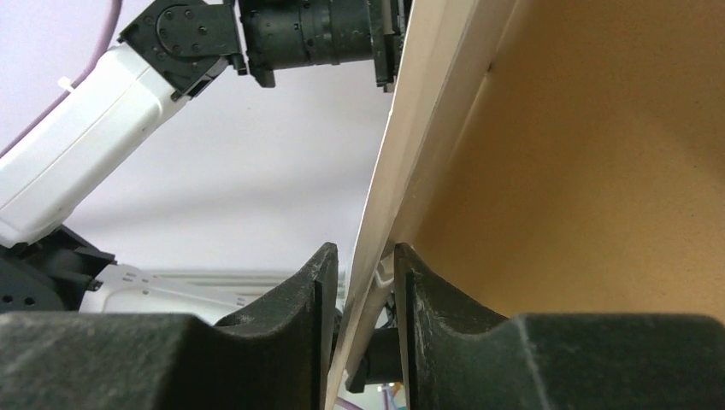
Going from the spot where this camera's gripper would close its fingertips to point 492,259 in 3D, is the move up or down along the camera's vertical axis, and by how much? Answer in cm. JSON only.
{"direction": "down", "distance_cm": 2.5}

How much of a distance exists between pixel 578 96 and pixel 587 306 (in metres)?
0.130

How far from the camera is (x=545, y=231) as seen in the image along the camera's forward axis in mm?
257

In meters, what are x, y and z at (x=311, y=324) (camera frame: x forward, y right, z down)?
(0.083, -0.013, 0.025)

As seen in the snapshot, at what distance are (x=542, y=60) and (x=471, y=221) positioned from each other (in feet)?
0.484

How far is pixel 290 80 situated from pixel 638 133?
413 mm

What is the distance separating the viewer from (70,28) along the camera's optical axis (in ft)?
1.345

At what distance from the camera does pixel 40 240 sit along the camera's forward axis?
1.056 ft

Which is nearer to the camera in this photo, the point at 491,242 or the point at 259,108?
the point at 491,242

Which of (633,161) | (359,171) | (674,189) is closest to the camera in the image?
(674,189)

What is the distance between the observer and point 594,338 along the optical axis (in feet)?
0.105

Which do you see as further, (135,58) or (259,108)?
(259,108)

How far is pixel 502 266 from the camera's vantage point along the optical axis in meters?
0.302

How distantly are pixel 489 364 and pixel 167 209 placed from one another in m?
0.666

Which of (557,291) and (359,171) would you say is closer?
(557,291)

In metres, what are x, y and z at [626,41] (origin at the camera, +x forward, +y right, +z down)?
(0.204, 0.143, -0.095)

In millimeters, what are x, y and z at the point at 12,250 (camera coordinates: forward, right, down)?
(286, -278, 31)

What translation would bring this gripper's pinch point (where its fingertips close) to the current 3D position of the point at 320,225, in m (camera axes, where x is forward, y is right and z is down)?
(0.550, -0.091, 0.012)

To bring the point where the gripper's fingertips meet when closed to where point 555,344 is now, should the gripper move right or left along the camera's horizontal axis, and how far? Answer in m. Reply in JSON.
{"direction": "right", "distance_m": 0.018}

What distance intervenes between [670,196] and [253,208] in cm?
58.0

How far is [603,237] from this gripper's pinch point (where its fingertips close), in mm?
151

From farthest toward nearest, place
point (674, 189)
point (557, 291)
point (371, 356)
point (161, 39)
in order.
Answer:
1. point (371, 356)
2. point (161, 39)
3. point (557, 291)
4. point (674, 189)

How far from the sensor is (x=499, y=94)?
311 mm

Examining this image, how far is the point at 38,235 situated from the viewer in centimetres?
29.6

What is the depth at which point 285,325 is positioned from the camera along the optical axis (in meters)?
0.065

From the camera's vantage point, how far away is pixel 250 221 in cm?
66.1

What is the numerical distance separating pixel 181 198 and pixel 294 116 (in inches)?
9.39
